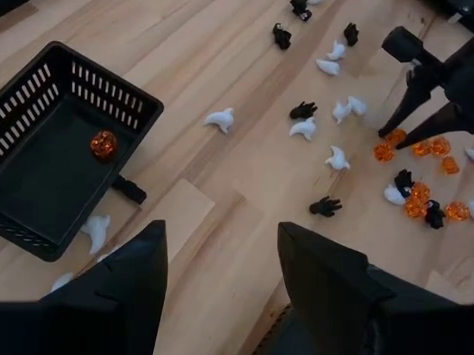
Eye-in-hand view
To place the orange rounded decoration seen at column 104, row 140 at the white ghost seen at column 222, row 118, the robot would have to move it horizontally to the right in the image.
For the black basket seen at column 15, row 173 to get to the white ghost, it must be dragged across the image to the right.
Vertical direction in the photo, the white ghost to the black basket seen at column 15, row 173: down.
